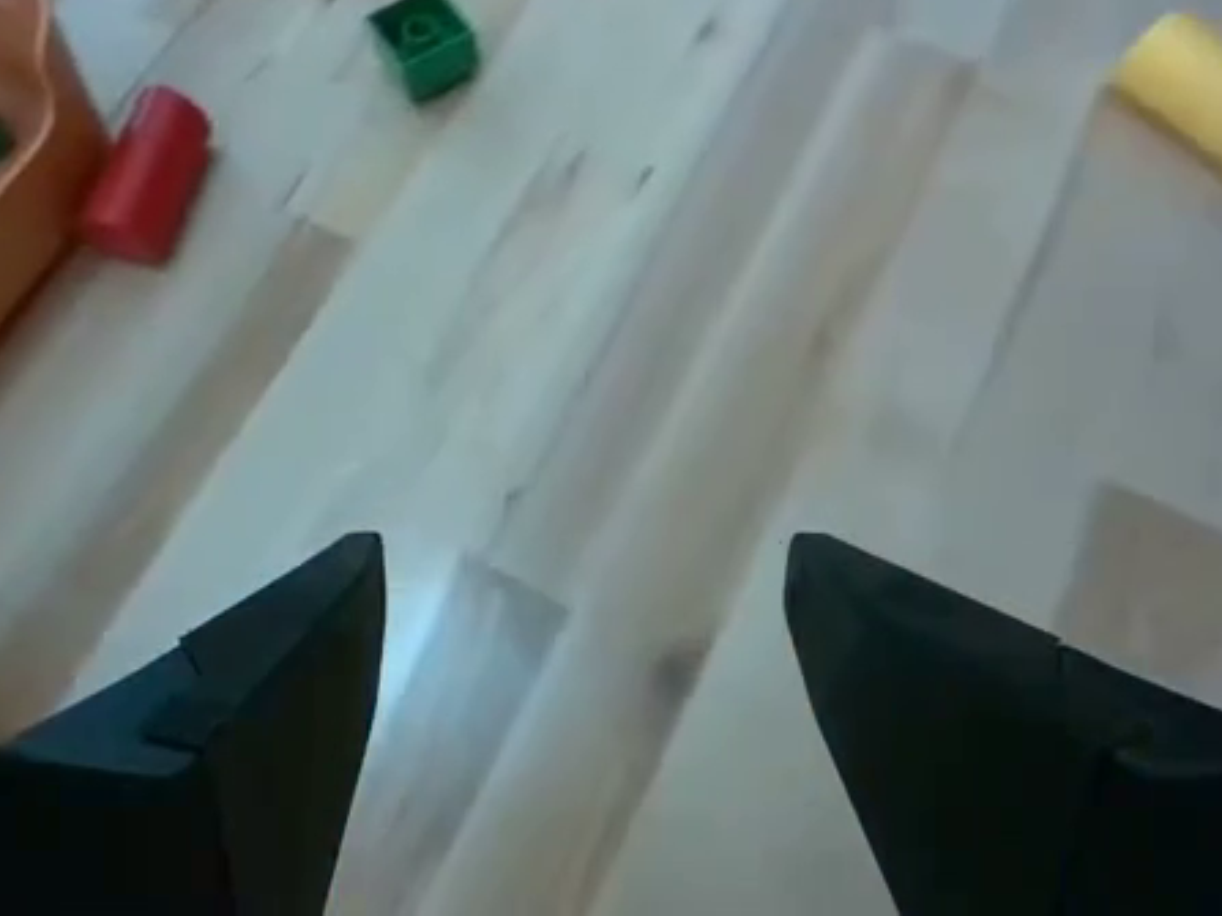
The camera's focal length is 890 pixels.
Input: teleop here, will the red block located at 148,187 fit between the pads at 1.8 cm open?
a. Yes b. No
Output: b. No
